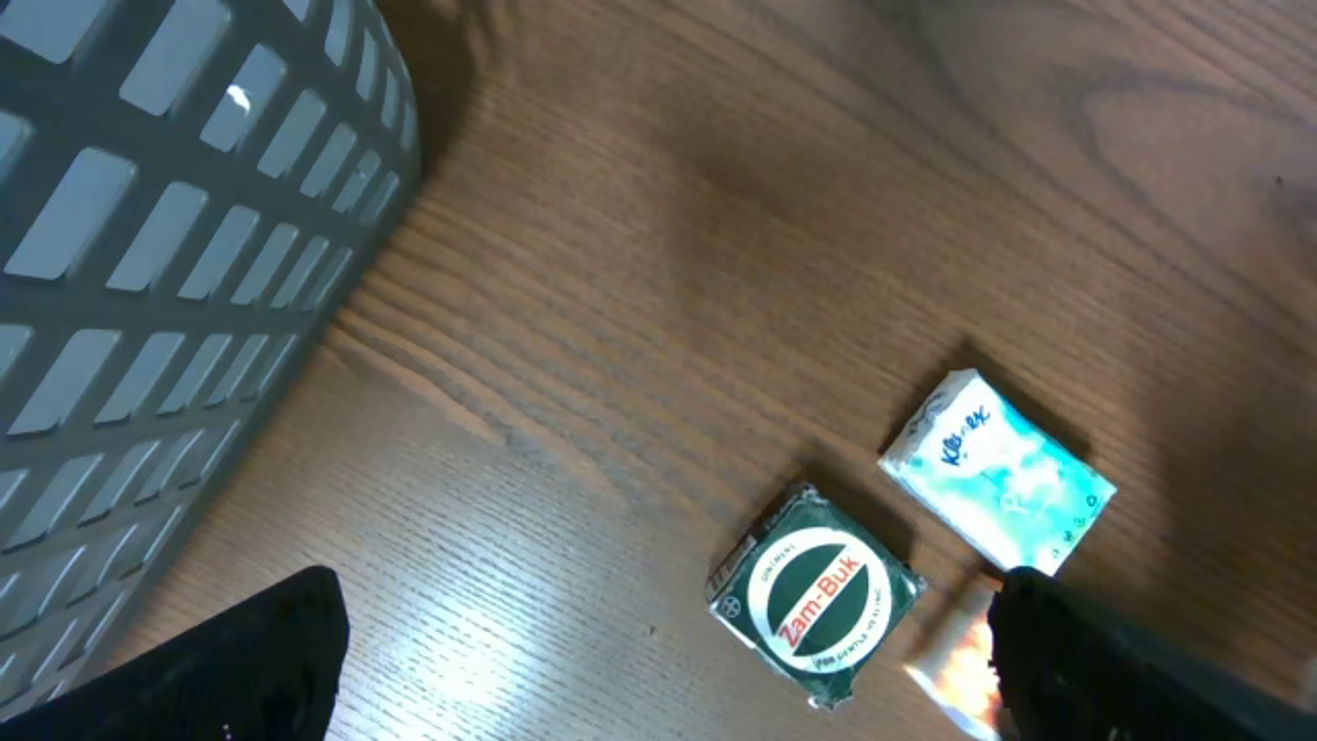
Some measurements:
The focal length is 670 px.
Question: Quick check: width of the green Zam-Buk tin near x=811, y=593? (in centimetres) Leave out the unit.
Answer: 6.6

